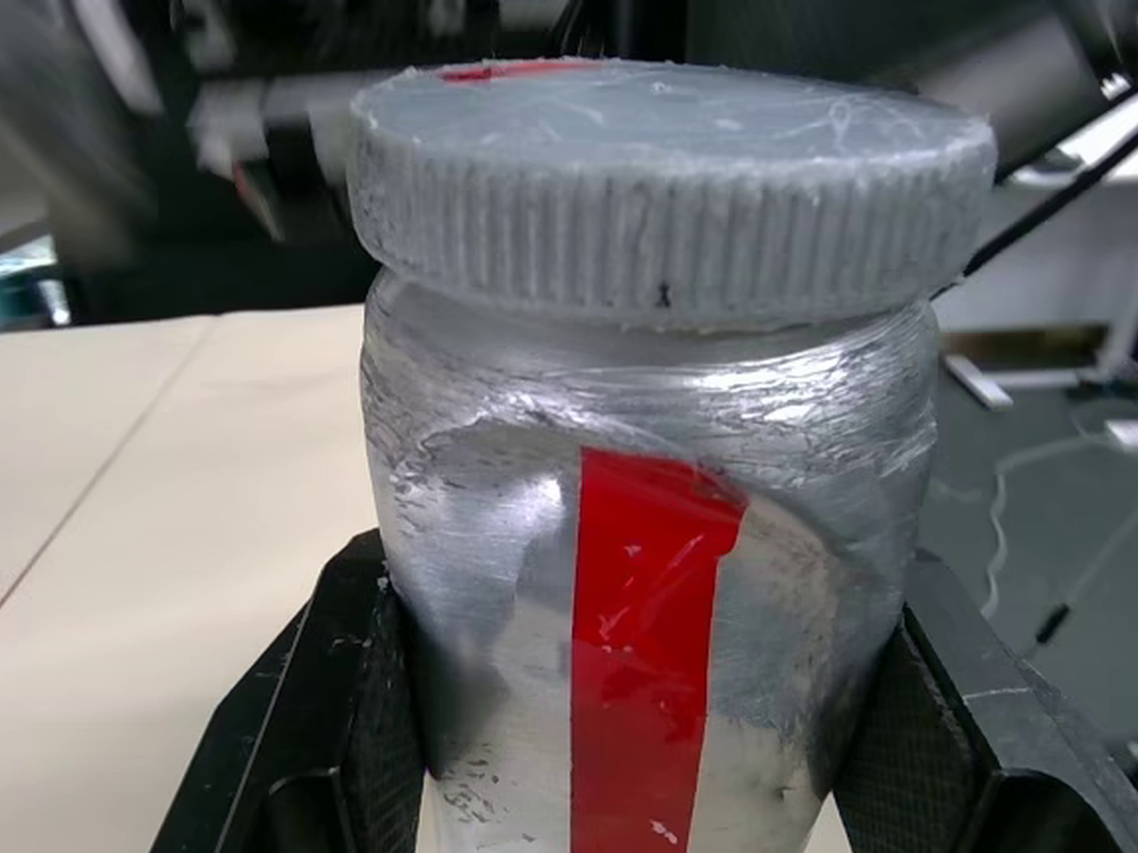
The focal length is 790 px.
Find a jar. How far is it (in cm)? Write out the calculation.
Position in the image: (648, 656)
Endpoints: (377, 504), (919, 504)
Apparent span = 919 − 377 = 542 px
Actual span ≈ 4.6 cm
Distance = focal length × actual span / apparent span = 790 × 4.6 / 542 = 6.7 cm
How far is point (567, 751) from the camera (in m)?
0.069
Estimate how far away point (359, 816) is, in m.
0.063
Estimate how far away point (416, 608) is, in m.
0.071
